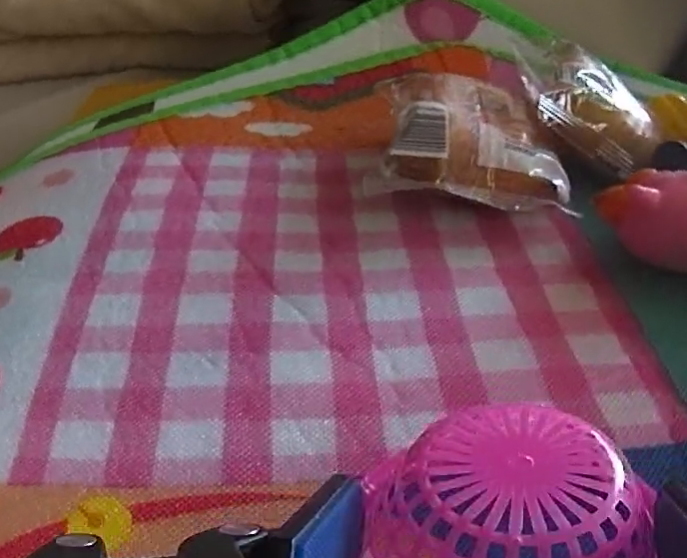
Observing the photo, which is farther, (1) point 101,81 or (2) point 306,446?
(1) point 101,81

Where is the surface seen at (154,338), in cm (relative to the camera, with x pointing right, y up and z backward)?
(-6.0, -1.8, -22.9)

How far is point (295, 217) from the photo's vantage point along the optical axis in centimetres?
29.2

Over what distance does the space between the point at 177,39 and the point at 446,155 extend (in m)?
0.432

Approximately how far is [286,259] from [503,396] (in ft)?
0.322

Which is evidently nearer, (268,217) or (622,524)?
(622,524)

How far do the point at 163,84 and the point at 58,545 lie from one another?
15.37 inches

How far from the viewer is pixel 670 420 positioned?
19.8cm

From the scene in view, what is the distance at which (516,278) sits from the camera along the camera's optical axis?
0.258 m

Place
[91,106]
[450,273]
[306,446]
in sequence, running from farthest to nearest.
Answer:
[91,106] → [450,273] → [306,446]

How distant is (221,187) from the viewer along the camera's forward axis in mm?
311

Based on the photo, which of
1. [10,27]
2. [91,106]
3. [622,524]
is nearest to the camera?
[622,524]

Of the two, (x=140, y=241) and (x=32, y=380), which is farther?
(x=140, y=241)

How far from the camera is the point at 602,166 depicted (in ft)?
0.990

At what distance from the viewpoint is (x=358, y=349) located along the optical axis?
0.227m

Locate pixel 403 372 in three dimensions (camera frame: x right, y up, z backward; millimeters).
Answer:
(17, -27, -218)

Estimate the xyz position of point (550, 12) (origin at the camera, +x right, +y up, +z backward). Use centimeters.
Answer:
(12.7, 17.3, -44.6)

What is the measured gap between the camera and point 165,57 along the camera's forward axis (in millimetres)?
633

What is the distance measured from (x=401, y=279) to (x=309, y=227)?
4.8cm

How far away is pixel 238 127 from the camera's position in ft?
1.194

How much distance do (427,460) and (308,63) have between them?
13.33 inches

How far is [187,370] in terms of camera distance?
8.57 inches

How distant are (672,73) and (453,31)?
0.540 feet
